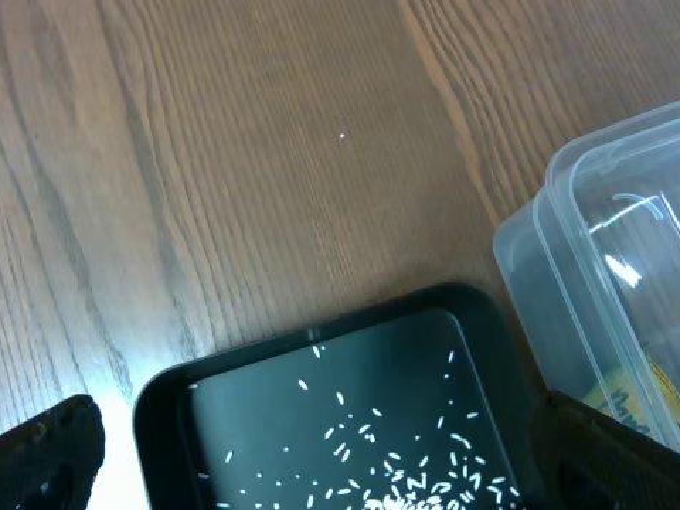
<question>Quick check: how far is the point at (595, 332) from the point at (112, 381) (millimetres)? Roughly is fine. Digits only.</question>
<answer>244</answer>
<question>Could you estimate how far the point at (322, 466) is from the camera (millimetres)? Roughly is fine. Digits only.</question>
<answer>251</answer>
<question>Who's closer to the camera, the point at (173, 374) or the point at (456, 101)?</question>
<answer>point at (173, 374)</answer>
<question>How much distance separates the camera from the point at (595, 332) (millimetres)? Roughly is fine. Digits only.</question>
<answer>189</answer>
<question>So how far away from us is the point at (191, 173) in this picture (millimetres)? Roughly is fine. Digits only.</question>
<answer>279</answer>
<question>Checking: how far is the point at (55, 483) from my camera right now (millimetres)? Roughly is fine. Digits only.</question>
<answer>80</answer>
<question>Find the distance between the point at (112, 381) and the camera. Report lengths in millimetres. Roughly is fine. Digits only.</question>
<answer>254</answer>
